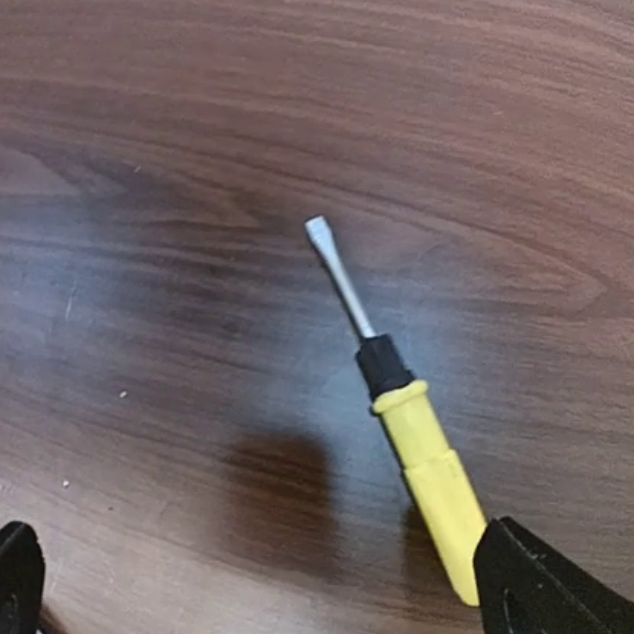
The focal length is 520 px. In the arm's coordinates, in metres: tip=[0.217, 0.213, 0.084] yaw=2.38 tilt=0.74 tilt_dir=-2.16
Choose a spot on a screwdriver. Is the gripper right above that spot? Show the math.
Screwdriver: pixel (439, 488)
Where the gripper would land: (296, 509)
Error right in the image ≈ 0.047 m
Error up in the image ≈ 0.006 m
Image right, in the arm's axes = (cos(yaw), sin(yaw)) = (cos(2.38), sin(2.38)) = (-0.724, 0.690)
Image up, in the arm's axes = (-sin(yaw), cos(yaw)) = (-0.690, -0.724)
Move = error right * image right + error up * image up = 0.047 * (-0.724, 0.690) + 0.006 * (-0.690, -0.724) = (-0.038, 0.028) m
New position = tip + move = (0.217, 0.213) + (-0.038, 0.028) = (0.179, 0.241) m
Distance to move = sqrt((-0.038)^2 + 0.028^2) = 0.047 m
Lined up (within 0.02 m)? 0.047 >= 0.02, so no
